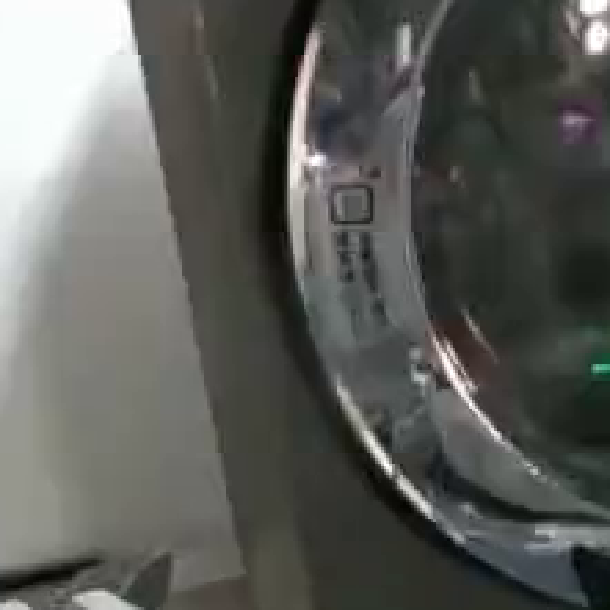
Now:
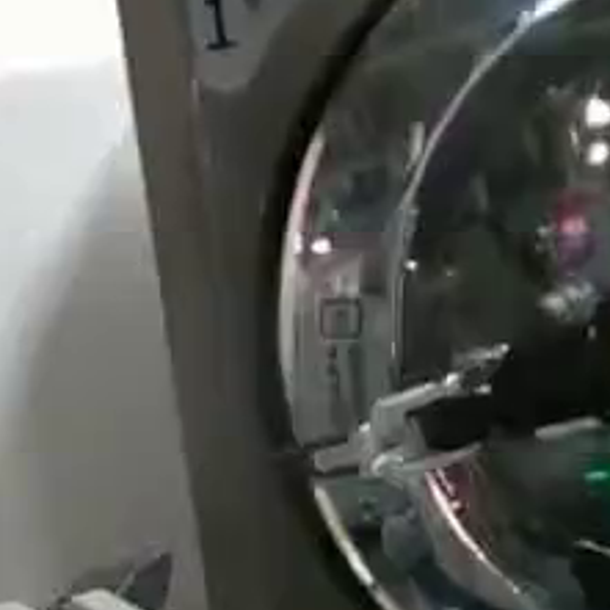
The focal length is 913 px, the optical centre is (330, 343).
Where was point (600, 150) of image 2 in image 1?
[598, 36]
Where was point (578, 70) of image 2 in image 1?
out of view
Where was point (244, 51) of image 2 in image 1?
out of view
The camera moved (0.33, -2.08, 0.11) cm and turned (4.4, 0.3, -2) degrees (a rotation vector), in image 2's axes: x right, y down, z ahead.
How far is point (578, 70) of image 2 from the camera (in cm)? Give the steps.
Same point in image 1: out of view, so can't triangulate
Depth ≈ 54.2 cm
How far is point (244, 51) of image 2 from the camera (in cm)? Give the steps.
Same point in image 1: out of view, so can't triangulate
Depth ≈ 54.4 cm
